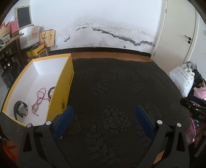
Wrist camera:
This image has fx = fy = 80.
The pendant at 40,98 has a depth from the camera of 25.2 cm.
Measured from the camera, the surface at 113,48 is 155.8 cm away.
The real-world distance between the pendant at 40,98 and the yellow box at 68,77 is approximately 16.1 cm.
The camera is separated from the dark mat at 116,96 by 30.4 cm.
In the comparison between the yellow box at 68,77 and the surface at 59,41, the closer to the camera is the yellow box at 68,77.
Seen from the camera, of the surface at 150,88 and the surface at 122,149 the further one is the surface at 150,88.
